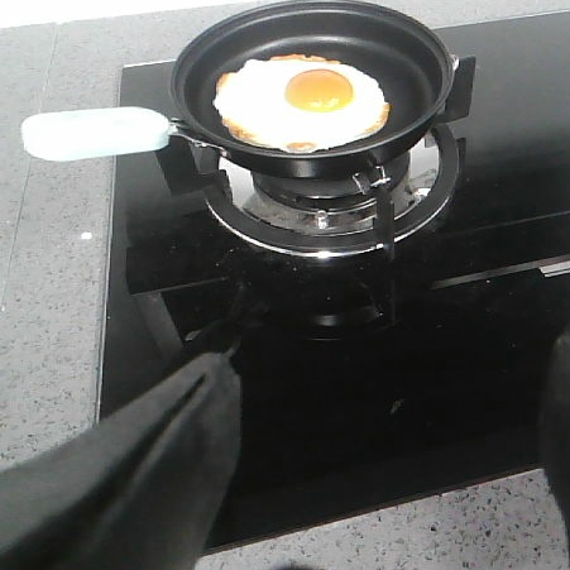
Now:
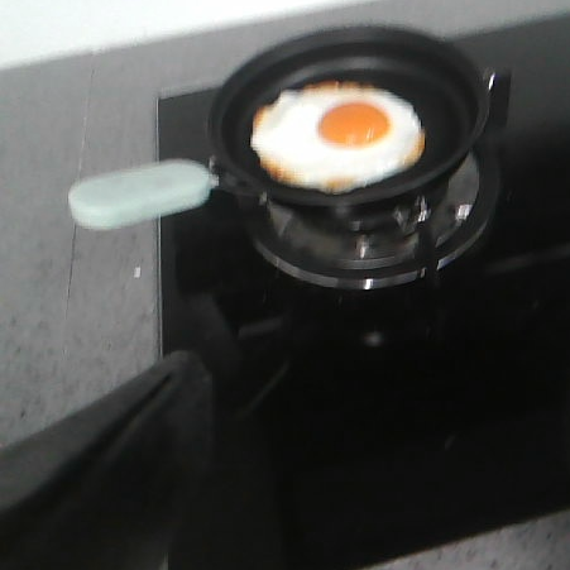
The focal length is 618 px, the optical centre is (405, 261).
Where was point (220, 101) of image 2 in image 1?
[185, 59]
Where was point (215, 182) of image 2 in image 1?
[174, 129]
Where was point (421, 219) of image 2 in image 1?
[380, 182]
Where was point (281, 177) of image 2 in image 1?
[242, 135]
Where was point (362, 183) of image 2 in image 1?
[324, 146]
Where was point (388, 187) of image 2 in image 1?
[350, 149]
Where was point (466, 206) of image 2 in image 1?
[426, 188]
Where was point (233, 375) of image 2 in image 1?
[178, 338]
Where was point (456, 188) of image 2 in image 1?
[417, 171]
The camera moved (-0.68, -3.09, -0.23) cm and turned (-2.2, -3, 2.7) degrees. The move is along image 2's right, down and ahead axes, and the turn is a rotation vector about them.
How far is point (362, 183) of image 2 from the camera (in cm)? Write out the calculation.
Match in image 1: (324, 146)
Lens distortion: small
Corrected for the turn = (324, 146) rotated by (2.2, 3, -2.7) degrees = (350, 125)
Parallax in y = 125 - 183 = -58 px
Pixels from centre = 125 - 261 = -136 px
Depth = (focal length × move down - pixels from centre × move ahead) / parallax = (618 × (-3.09) - (-136) × (-0.23)) / (-58) = (-1909.62 - 31.28) / (-58) = -1940.9 / (-58) = 33.5 cm
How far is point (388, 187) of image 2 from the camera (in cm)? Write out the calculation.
Match in image 1: (350, 149)
Lens distortion: small
Corrected for the turn = (350, 149) rotated by (2.2, 3, -2.7) degrees = (376, 127)
Parallax in y = 127 - 187 = -60 px
Pixels from centre = 127 - 261 = -134 px
Depth = (focal length × move down - pixels from centre × move ahead) / parallax = (618 × (-3.09) - (-134) × (-0.23)) / (-60) = (-1909.62 - 30.82) / (-60) = -1940.44 / (-60) = 32.3 cm
